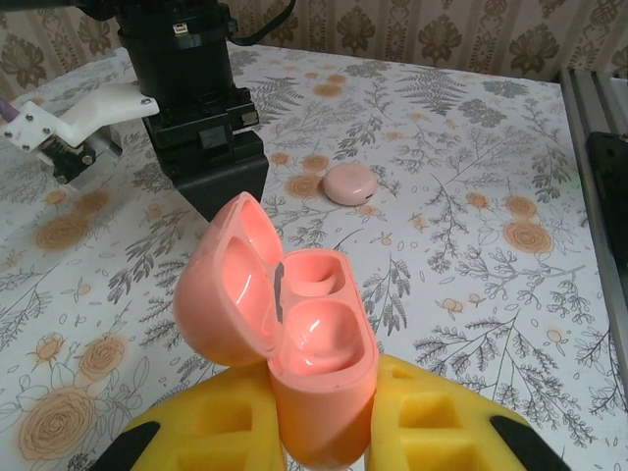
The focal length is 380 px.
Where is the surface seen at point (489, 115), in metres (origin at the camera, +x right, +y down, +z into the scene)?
(0.215, -0.151, 0.476)

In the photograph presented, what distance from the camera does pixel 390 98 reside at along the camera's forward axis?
509mm

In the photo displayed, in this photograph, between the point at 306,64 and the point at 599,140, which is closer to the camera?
the point at 599,140

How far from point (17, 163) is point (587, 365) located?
0.546 m

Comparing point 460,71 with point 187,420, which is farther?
point 460,71

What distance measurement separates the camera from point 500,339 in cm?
25.5

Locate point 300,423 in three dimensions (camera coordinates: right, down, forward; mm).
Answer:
(-3, 34, 69)

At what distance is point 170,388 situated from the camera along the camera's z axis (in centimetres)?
23.2

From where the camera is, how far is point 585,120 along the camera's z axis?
463mm

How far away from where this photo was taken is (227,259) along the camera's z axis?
0.075 metres

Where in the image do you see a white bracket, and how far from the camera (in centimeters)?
(83, 110), 21.7 centimeters

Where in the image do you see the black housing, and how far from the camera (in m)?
(201, 118), 0.216 m

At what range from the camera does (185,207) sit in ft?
1.155

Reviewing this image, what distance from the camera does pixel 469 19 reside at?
0.577 metres

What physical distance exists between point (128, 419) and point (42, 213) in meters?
0.232

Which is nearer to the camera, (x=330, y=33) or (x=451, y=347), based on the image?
(x=451, y=347)

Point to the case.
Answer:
[319, 373]

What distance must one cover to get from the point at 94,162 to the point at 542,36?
62.5 centimetres

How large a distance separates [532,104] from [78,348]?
1.843 ft

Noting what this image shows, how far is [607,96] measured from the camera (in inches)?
20.01

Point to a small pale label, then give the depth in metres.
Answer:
(178,27), 0.199 metres
